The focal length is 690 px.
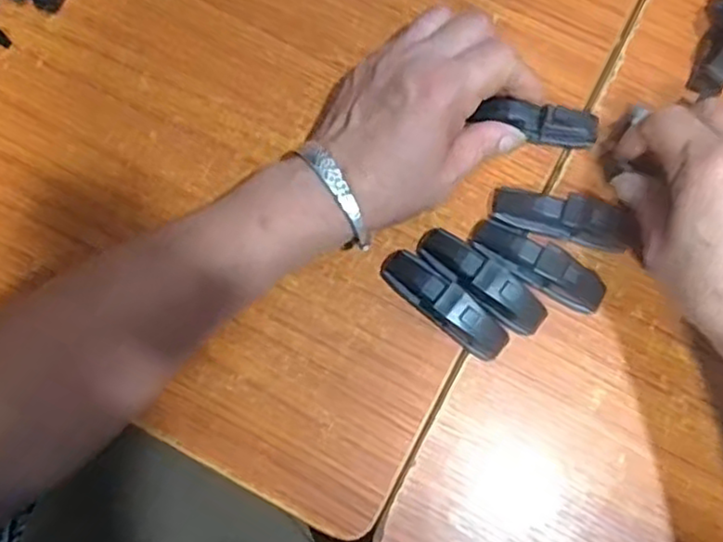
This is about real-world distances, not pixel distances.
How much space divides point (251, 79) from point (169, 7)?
6.9 cm

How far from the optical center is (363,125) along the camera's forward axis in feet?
1.103

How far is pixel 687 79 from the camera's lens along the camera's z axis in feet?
1.320

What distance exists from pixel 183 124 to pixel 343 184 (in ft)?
0.398

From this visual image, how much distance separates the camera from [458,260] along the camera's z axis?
357 millimetres

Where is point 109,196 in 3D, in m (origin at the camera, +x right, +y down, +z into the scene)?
(-0.140, -0.042, 0.389)

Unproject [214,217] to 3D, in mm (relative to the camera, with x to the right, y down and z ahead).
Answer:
(-70, -25, 331)

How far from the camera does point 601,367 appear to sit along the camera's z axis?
14.49 inches

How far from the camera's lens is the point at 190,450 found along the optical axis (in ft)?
1.184

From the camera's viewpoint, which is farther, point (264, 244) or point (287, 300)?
point (287, 300)

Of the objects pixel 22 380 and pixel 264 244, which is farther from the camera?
pixel 264 244

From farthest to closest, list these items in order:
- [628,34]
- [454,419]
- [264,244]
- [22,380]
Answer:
[628,34] → [454,419] → [264,244] → [22,380]

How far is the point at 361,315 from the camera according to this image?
0.375 m

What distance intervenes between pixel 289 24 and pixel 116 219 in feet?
0.497

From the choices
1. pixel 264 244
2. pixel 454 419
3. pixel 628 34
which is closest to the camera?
pixel 264 244

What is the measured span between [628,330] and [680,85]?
15.0cm

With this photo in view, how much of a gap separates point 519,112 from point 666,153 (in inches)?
3.51

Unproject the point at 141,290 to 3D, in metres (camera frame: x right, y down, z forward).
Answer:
(-0.098, 0.009, 0.313)

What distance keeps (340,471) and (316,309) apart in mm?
86

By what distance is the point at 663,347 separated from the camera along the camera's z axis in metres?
0.370

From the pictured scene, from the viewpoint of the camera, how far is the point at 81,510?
0.408m

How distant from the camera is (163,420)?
1.188ft
